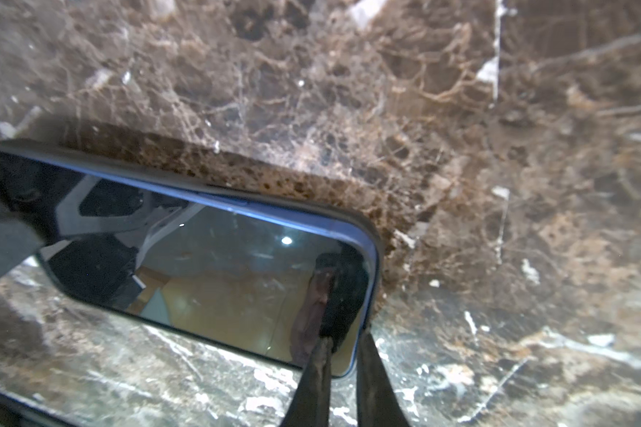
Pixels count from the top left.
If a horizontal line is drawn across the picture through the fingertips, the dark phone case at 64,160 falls above it.
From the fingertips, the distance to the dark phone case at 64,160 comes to 5 inches.
